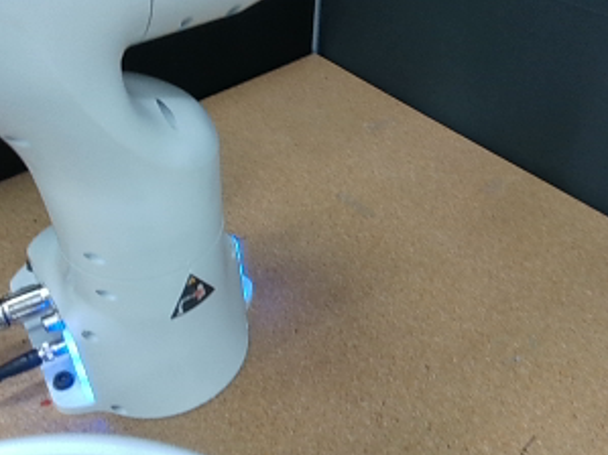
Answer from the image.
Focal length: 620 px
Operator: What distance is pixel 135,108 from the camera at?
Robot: 32.9 centimeters, roughly.
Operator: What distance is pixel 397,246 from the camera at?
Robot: 62.1 centimeters, roughly.
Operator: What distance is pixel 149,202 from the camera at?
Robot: 35.5 centimeters, roughly.
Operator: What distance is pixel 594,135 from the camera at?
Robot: 65.8 centimeters, roughly.
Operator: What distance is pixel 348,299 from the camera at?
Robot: 56.8 centimeters, roughly.
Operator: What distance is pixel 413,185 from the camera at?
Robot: 69.2 centimeters, roughly.
